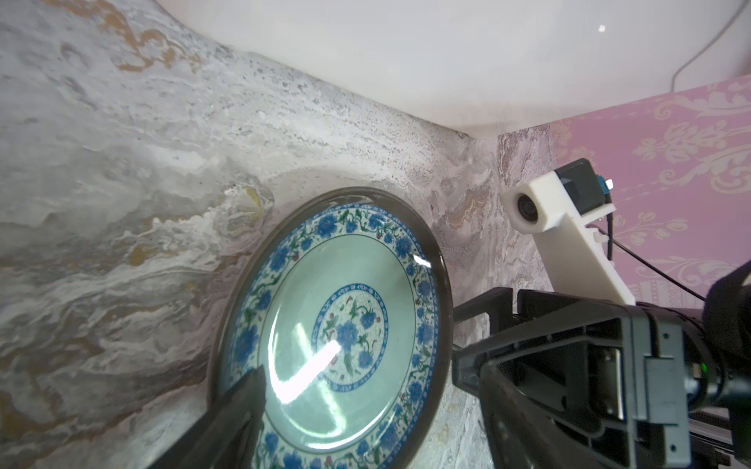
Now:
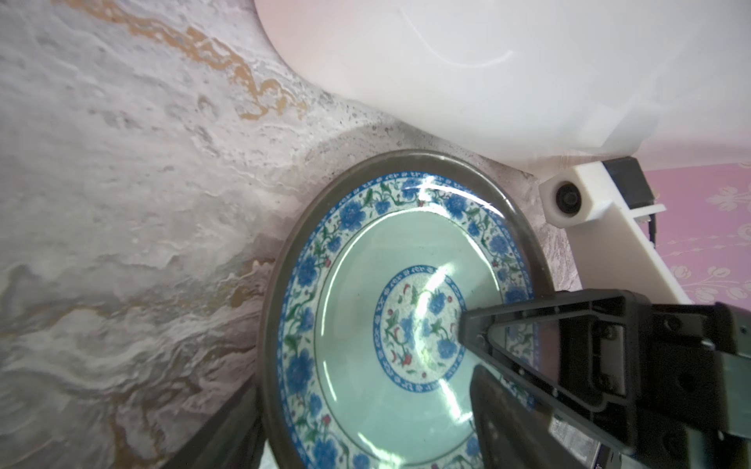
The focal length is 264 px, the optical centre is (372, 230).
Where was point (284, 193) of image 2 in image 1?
[183, 148]
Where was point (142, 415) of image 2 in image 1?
[30, 379]
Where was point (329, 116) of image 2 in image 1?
[229, 71]
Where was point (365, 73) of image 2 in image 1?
[248, 15]
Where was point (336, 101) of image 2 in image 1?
[237, 55]
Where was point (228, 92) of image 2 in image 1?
[99, 40]
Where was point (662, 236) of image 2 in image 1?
hidden
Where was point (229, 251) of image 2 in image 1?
[122, 208]
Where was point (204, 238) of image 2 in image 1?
[87, 194]
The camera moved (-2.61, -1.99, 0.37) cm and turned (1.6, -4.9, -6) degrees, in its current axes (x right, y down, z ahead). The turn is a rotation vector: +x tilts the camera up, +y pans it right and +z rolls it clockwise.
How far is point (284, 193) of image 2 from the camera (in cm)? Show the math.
Match in image 1: (183, 148)
Lens distortion: small
Without the rotation = (183, 148) rotated by (-1.6, 4.9, 6) degrees = (225, 143)
Disparity in x = 225 - 284 = -59 px
Pixels from centre = 225 - 372 = -147 px
Depth = (focal length × move right - pixels from centre × move ahead) / disparity = (264 × (-2.61) - (-147) × 0.37) / (-59) = (-689.04 - (-54.39)) / (-59) = -634.65 / (-59) = 10.8 cm
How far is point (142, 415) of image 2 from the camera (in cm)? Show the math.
Match in image 1: (30, 379)
Lens distortion: small, but non-square pixels can throw off triangulation
Estimated depth ≈ 7.9 cm
